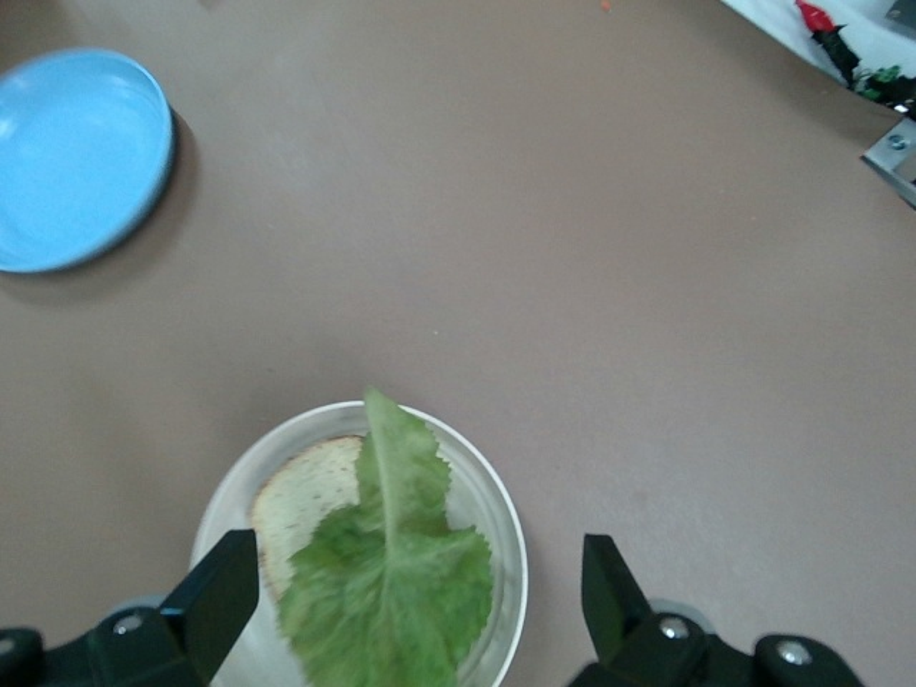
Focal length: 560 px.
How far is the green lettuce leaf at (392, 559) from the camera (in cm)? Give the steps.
Real size ≈ 11.2 cm
Edges: (318, 526), (491, 605)
Apparent size = sqrt((491 - 318)^2 + (605 - 526)^2) = 190 px
Distance from the camera = focal length * real size / apparent size = 560 * 11.2 / 190 = 33.0 cm
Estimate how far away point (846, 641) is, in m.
0.298
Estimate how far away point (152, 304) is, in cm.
41.4
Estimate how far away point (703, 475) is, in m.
0.332
